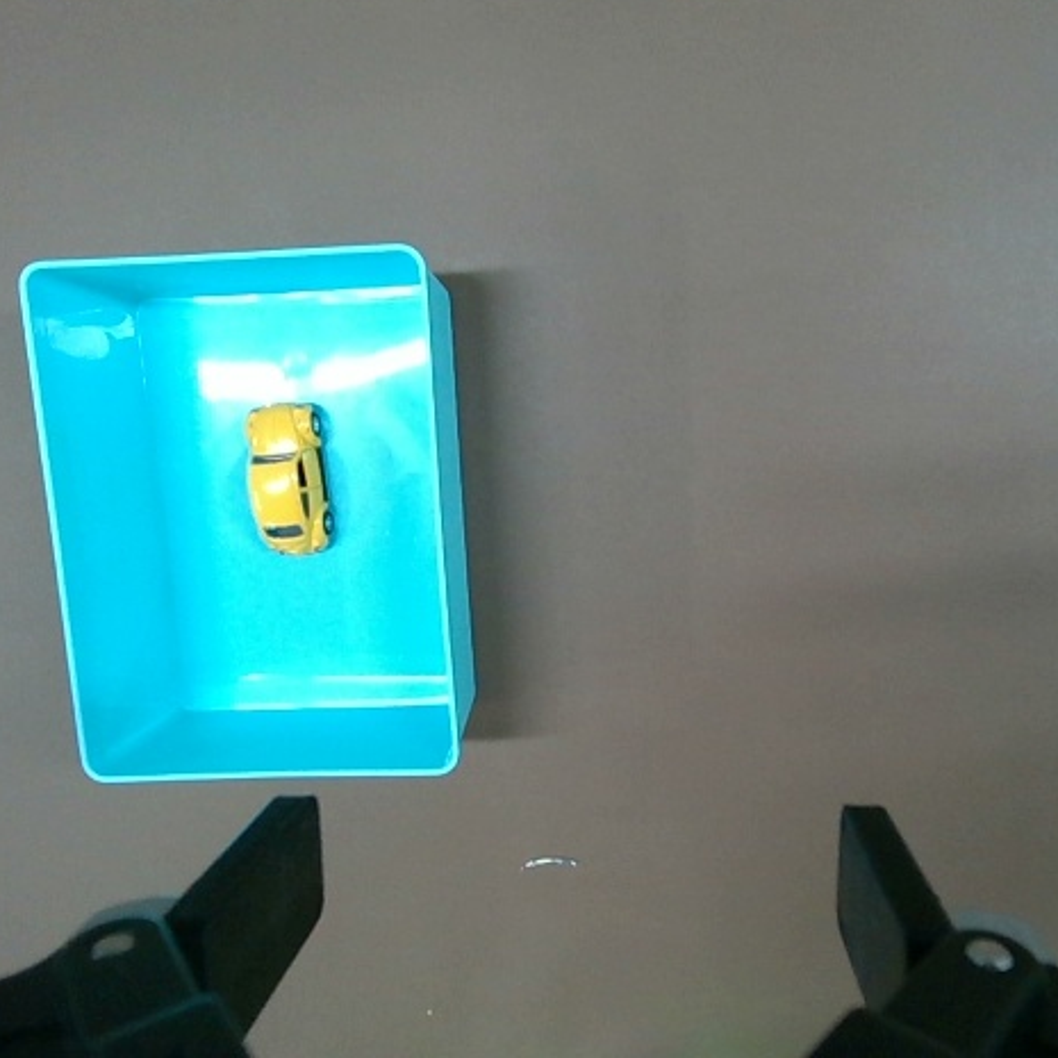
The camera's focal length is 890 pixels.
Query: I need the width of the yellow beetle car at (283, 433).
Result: That'd be about 4.8 cm.
